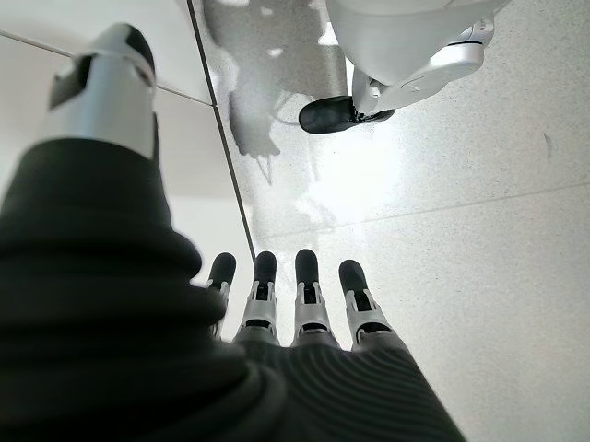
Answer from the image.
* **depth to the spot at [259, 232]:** 0.644 m
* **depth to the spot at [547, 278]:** 0.614 m
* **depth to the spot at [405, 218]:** 0.612 m
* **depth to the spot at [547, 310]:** 0.629 m
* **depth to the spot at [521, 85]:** 0.541 m
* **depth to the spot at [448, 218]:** 0.604 m
